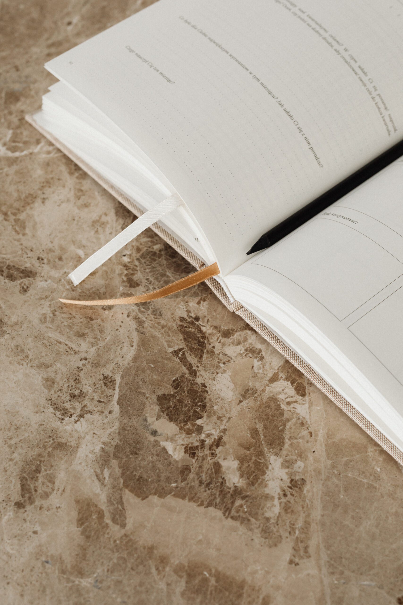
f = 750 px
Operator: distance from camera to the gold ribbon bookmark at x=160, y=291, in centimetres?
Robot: 35.9
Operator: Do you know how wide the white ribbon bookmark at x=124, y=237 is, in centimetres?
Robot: 0.6
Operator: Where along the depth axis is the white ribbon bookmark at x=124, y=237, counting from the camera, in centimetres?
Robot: 35.7
